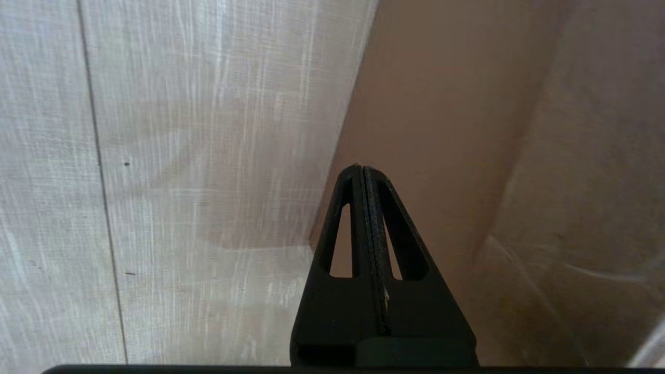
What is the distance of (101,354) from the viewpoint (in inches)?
8.82

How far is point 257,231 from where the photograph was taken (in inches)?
8.28

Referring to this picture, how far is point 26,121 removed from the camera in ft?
0.440

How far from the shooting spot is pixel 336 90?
17.4 cm

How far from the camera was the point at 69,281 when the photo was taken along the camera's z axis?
7.23 inches

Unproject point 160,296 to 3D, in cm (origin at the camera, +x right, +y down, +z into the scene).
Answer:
(-10.9, 6.7, 21.3)

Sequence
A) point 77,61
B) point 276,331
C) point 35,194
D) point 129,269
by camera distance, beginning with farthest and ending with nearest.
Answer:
point 276,331 → point 129,269 → point 35,194 → point 77,61

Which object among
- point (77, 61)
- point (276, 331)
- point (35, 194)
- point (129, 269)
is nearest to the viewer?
point (77, 61)

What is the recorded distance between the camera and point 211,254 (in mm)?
208

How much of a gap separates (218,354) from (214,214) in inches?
5.72

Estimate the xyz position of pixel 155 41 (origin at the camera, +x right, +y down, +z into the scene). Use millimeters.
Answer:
(-70, -59, 133)

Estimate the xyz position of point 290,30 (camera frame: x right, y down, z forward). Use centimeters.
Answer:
(-1.9, -7.1, 14.9)

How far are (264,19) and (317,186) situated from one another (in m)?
0.096

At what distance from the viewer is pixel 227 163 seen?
0.577 feet

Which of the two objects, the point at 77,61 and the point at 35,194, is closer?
the point at 77,61

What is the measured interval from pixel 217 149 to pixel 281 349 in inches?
8.24

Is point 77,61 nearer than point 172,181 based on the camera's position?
Yes

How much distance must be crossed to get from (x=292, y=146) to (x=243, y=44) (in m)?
0.057

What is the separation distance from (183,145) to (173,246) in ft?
0.216

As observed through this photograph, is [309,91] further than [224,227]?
No

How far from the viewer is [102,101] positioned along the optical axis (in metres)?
0.139

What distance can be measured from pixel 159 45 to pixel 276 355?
26.7cm

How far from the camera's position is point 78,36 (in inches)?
4.89
